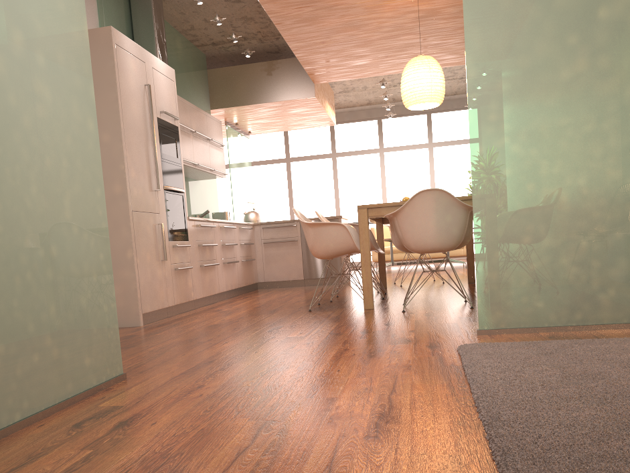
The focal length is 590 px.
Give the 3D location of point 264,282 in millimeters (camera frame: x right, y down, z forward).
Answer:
(-684, 625, 8009)

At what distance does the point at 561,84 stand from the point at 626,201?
658 mm

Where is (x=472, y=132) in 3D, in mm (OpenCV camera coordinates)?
(794, -517, 3072)

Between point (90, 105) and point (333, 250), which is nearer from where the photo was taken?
point (90, 105)

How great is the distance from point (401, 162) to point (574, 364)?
10.8 meters

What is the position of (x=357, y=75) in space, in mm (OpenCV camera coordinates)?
(582, -2175, 8343)

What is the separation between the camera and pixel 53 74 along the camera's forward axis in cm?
228

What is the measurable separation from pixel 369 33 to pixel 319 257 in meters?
3.08

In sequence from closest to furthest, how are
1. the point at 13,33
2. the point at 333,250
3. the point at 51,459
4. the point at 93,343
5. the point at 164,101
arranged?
the point at 51,459 < the point at 13,33 < the point at 93,343 < the point at 333,250 < the point at 164,101

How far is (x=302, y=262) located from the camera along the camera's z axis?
7.90m

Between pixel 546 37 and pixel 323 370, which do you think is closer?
pixel 323 370

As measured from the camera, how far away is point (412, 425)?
1.63m

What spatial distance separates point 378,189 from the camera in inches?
506

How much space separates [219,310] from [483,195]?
3.04 metres

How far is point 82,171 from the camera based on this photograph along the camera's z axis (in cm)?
241

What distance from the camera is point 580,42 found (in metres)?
2.99

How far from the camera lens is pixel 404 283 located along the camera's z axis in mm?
7078

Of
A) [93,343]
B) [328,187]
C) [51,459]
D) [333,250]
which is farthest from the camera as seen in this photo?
[328,187]

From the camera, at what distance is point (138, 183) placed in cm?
477

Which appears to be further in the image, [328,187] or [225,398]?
[328,187]

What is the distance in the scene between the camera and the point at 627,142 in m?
2.95

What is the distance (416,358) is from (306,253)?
536 centimetres

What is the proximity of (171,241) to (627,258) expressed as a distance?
12.0ft
